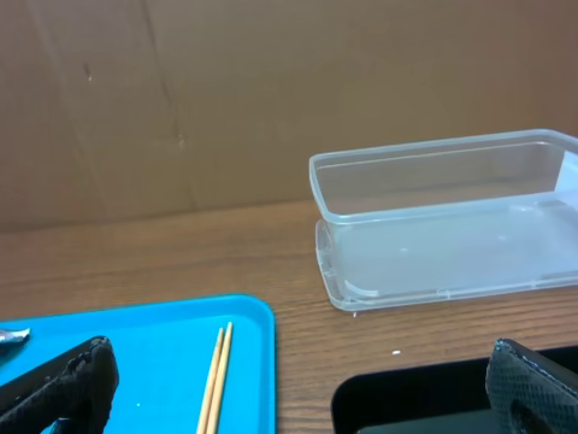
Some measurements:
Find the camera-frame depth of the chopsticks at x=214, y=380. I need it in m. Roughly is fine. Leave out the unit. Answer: 0.32
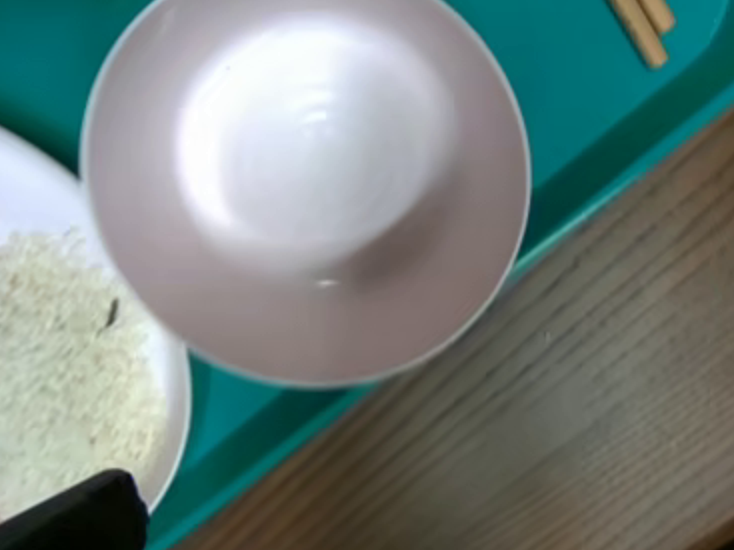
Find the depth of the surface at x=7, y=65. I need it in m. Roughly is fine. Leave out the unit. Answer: 0.22
